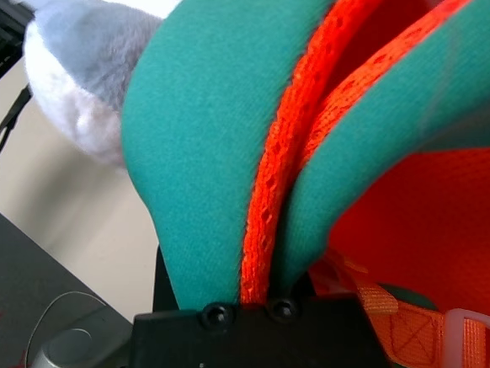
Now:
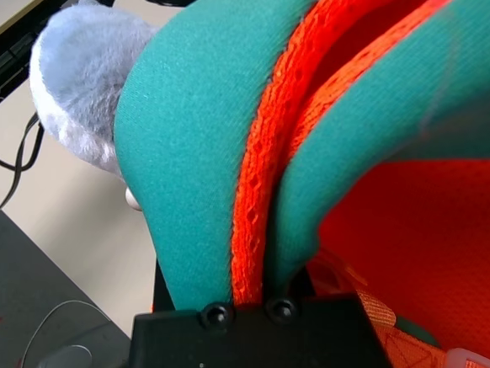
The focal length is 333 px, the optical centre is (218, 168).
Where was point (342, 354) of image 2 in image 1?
on the gripper
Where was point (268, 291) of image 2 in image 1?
on the gripper
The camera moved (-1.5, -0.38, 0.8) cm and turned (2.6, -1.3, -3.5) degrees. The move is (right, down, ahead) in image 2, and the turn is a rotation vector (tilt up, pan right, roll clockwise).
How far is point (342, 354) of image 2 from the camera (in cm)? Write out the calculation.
Match in image 1: it moves with the camera, so can't triangulate
Depth by eye ≈ 6.1 cm
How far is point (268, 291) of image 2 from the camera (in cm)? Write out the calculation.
Match in image 1: it moves with the camera, so can't triangulate
Depth by eye ≈ 7.2 cm
